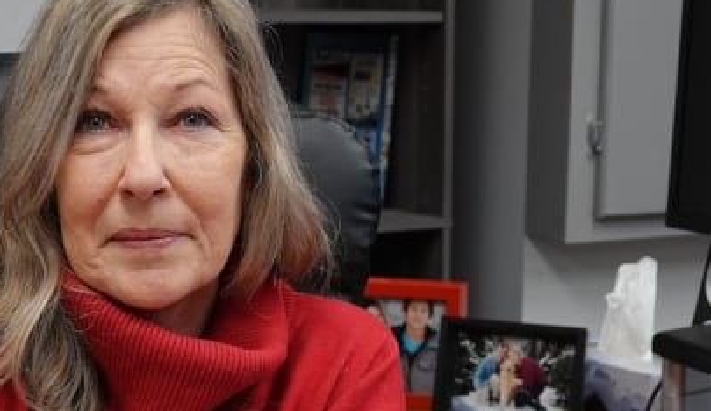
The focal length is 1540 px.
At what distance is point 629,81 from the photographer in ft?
8.97

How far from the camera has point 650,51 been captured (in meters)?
2.75

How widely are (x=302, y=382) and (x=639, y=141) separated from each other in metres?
1.50

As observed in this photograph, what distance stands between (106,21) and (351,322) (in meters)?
0.38

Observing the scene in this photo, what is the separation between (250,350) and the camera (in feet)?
4.45

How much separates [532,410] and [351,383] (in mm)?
679

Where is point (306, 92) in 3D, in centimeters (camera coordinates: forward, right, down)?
(293, -9, -21)

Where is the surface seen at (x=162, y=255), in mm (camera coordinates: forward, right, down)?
(1307, -165, 43)

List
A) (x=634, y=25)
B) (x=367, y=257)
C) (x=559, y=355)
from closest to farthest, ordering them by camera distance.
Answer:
(x=367, y=257) → (x=559, y=355) → (x=634, y=25)

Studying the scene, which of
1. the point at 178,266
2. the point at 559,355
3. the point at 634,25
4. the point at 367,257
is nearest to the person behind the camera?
the point at 178,266

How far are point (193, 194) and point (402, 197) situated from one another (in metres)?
1.60

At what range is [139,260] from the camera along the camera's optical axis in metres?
1.30

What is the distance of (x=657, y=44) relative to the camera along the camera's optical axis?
9.02 ft

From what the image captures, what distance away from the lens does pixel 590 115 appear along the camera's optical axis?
2730 mm

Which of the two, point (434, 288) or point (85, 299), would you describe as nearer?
point (85, 299)

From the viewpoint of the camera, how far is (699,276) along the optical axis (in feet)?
9.94

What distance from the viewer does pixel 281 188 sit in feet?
4.60

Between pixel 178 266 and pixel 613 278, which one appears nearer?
pixel 178 266

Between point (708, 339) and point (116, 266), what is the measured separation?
0.81 m

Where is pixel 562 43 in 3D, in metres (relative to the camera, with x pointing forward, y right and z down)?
(2.72, 0.36, -0.28)

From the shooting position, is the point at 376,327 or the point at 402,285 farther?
the point at 402,285

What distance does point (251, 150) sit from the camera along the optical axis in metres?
1.40

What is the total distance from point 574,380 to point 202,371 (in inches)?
32.2
